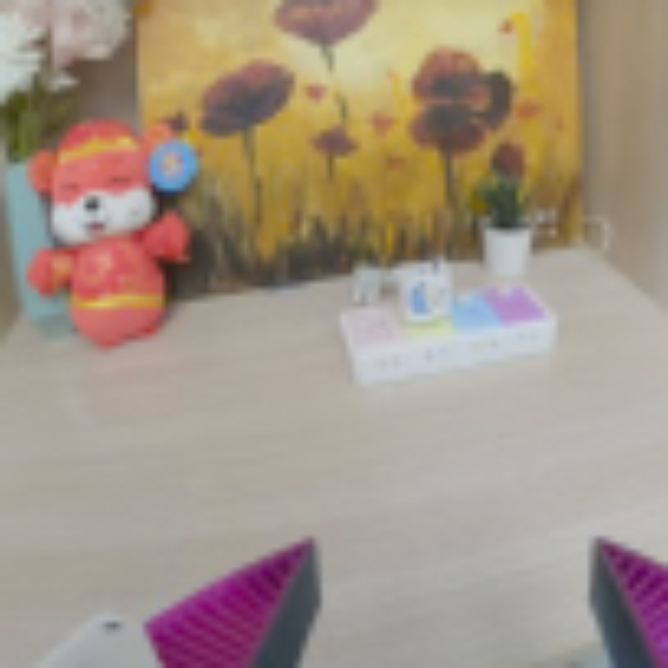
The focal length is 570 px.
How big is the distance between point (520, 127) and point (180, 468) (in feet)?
1.654

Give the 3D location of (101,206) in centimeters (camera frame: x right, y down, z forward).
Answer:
(-23.1, -12.0, 51.6)

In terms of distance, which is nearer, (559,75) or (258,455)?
(258,455)

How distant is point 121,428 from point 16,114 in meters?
0.340

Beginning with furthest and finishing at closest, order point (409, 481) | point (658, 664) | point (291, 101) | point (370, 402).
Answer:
1. point (291, 101)
2. point (370, 402)
3. point (409, 481)
4. point (658, 664)

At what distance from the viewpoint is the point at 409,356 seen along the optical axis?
0.475m

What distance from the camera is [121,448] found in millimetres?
450

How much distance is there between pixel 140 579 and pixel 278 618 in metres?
0.269

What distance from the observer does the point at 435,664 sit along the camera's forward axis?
27.0 cm

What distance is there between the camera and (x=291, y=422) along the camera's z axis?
1.503 ft

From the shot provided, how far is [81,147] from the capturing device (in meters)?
0.522

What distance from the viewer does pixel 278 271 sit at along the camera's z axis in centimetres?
64.2

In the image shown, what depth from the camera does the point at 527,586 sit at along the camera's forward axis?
302 millimetres

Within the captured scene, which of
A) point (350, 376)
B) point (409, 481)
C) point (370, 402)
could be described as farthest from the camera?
point (350, 376)

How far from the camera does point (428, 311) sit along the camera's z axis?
48.7 cm

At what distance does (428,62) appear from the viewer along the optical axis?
0.569 meters

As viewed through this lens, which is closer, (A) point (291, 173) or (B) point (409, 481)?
(B) point (409, 481)

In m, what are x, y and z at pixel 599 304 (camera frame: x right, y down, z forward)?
(0.271, -0.031, 0.547)

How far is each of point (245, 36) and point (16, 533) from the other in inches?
20.36

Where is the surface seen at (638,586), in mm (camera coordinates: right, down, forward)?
(68, 60, 110)

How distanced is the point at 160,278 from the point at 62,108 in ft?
0.748

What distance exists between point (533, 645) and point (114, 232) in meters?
0.501

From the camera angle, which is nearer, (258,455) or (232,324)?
(258,455)
